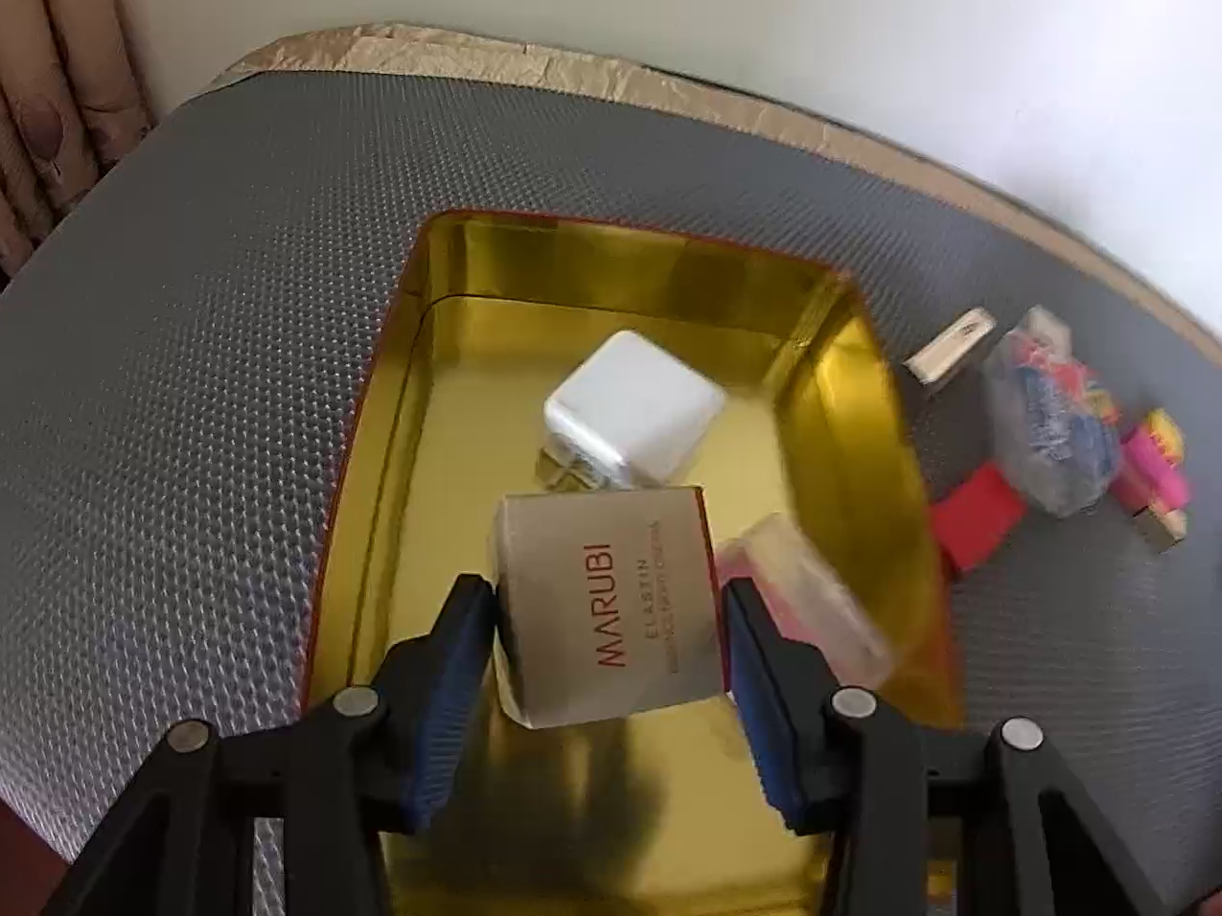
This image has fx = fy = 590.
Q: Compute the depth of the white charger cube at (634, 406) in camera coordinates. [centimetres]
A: It's about 19.2 cm away.
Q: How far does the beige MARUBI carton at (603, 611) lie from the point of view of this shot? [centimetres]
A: That's 11.0 cm.
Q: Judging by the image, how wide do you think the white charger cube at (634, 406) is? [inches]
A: About 1.9 in across.
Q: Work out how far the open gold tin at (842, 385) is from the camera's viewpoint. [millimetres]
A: I'd say 221 mm.
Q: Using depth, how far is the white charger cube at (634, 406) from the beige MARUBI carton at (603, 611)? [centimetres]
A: The distance is about 9.3 cm.
